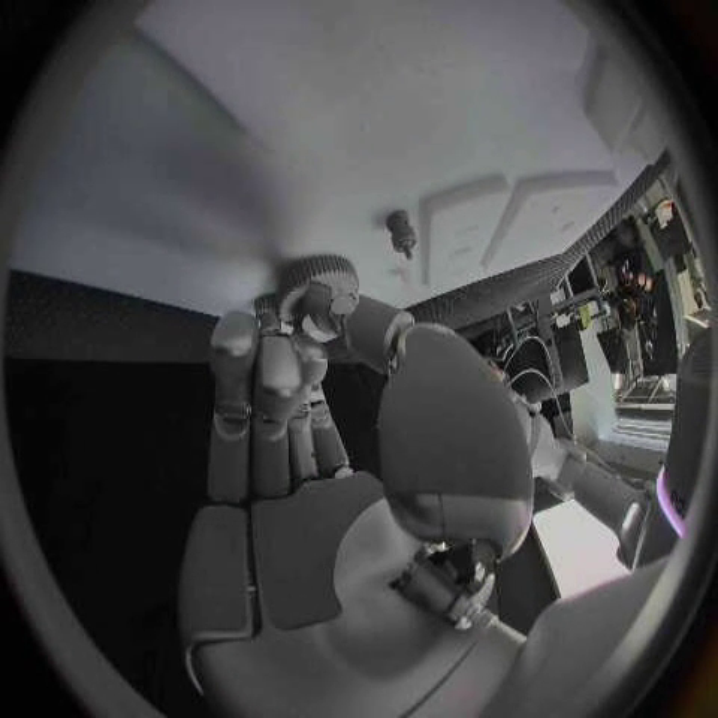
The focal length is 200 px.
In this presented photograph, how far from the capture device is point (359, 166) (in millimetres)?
69

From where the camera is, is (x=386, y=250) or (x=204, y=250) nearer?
(x=204, y=250)

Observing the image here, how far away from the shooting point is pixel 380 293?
0.199m

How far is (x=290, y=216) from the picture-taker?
8.4cm

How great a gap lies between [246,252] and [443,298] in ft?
0.864

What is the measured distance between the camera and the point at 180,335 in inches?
5.86

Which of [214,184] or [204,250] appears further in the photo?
[204,250]

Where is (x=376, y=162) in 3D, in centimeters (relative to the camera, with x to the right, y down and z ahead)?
(0.9, -6.5, 6.9)

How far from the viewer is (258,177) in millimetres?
60

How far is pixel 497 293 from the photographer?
318mm

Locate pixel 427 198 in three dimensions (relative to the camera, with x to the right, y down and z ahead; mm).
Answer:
(39, -69, 92)

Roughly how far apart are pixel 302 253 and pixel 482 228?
12.0 centimetres

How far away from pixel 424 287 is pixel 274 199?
17.9 cm

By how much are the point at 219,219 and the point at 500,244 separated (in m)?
0.194

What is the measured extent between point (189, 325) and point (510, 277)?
1.337ft

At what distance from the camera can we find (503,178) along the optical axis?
0.256 feet

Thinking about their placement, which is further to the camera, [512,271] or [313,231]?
[512,271]

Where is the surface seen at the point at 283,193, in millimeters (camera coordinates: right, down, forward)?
(-30, -56, 72)

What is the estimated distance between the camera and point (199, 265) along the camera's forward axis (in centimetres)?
8.8

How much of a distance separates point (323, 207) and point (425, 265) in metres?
0.104

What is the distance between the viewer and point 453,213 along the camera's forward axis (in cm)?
9.5

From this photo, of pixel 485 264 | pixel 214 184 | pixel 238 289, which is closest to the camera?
pixel 214 184

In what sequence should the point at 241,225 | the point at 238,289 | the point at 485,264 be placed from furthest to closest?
the point at 485,264, the point at 238,289, the point at 241,225
